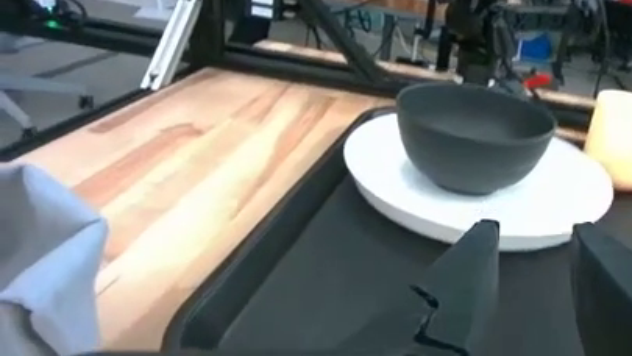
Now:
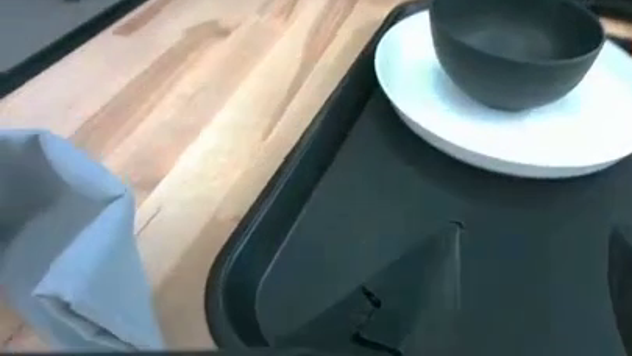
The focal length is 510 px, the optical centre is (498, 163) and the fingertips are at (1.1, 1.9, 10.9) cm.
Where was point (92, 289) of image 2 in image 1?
[57, 302]
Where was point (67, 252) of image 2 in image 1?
[36, 265]
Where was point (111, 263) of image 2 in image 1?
[77, 284]
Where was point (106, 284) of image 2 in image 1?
[69, 303]
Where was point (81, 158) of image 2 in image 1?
[59, 187]
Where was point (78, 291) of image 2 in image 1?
[43, 300]
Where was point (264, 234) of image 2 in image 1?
[226, 295]
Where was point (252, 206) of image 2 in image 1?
[216, 268]
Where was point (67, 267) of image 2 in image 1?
[36, 277]
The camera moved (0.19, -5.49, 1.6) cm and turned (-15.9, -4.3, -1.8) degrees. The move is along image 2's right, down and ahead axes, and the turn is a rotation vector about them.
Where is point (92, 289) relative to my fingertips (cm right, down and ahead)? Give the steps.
Match in image 1: (57, 302)
Lens distortion: small
With the camera's turn undone = (57, 302) rotated by (15.9, 4.3, 1.8) degrees = (130, 141)
Shift in y = 141 - 289 = -148 px
Pixels from centre = 141 - 163 = -22 px
Depth = (focal length * move down - pixels from centre * move ahead) / shift = (510 * (-5.49) - (-22) * 1.6) / (-148) = (-2799.9 - (-35.2)) / (-148) = -2764.7 / (-148) = 18.7 cm
Right of the camera ~ -15.1 cm
Down from the camera ~ 4.7 cm
Offset = (right, down, depth) - fingertips = (-15.1, 4.7, 18.7) - (1.1, 1.9, 10.9) = (-16.2, 2.8, 7.8) cm
Between the fingers? no
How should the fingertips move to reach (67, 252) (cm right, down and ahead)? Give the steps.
Match in image 1: (36, 265)
Lens distortion: small
With the camera's turn undone = (36, 265) rotated by (15.9, 4.3, 1.8) degrees = (106, 107)
Shift in y = 107 - 252 = -145 px
Pixels from centre = 107 - 163 = -56 px
Depth = (focal length * move down - pixels from centre * move ahead) / shift = (510 * (-5.49) - (-56) * 1.6) / (-145) = (-2799.9 - (-89.6)) / (-145) = -2710.3 / (-145) = 18.7 cm
Right of the camera ~ -16.1 cm
Down from the camera ~ 3.3 cm
Offset = (right, down, depth) - fingertips = (-16.1, 3.3, 18.7) - (1.1, 1.9, 10.9) = (-17.2, 1.4, 7.8) cm
Between the fingers? no
